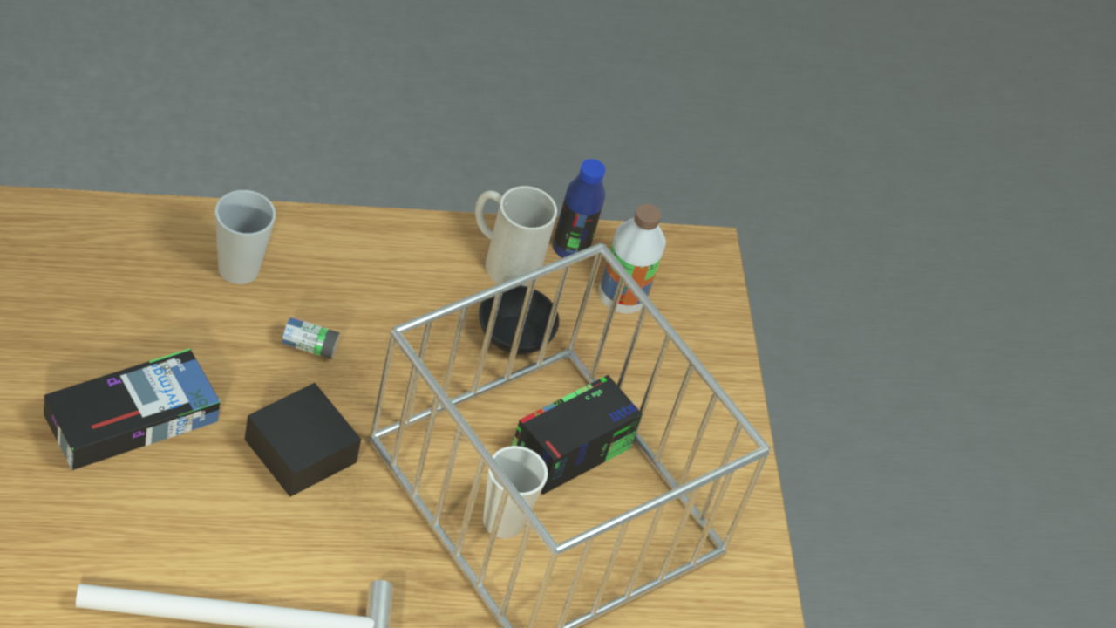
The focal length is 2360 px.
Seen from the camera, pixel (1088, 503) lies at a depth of four hundred two centimetres.
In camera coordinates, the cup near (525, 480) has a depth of two hundred sixty-four centimetres.
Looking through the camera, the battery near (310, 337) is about two hundred seventy-four centimetres away.
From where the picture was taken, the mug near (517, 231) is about two hundred eighty-one centimetres away.
